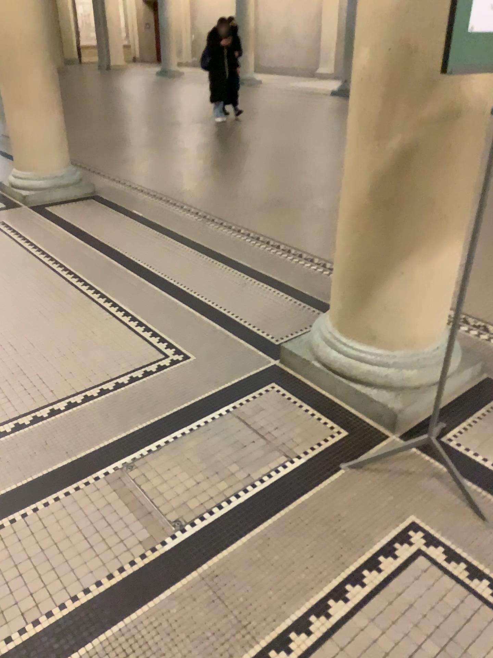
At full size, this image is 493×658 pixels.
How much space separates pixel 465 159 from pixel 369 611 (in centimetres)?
159

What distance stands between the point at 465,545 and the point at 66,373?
6.33 feet

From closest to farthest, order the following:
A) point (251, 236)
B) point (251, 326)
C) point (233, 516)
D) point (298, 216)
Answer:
point (233, 516) < point (251, 326) < point (251, 236) < point (298, 216)

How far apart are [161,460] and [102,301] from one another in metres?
1.55

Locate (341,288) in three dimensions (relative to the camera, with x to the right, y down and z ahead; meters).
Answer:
(0.44, -0.15, 2.47)

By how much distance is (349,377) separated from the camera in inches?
97.4

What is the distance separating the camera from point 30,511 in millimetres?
1929

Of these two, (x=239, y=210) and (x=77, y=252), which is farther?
(x=239, y=210)

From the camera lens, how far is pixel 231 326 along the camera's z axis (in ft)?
10.3

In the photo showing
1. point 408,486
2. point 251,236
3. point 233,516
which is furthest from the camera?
point 251,236

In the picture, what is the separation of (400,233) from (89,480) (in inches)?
60.7

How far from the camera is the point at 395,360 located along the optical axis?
2.40 m

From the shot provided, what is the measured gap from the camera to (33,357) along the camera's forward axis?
285cm

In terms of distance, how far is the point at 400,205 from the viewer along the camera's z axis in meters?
2.11

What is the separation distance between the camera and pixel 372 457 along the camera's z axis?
2.17m

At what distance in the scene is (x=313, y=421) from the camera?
7.81 feet

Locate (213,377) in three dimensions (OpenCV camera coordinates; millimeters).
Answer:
(-160, 277, 2684)

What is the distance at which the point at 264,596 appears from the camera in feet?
5.39

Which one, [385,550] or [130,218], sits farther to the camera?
[130,218]

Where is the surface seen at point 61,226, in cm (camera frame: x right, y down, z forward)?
(-160, -83, 471)

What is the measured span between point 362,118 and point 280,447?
4.38 ft

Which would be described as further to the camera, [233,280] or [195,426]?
[233,280]

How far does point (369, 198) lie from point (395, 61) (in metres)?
0.49
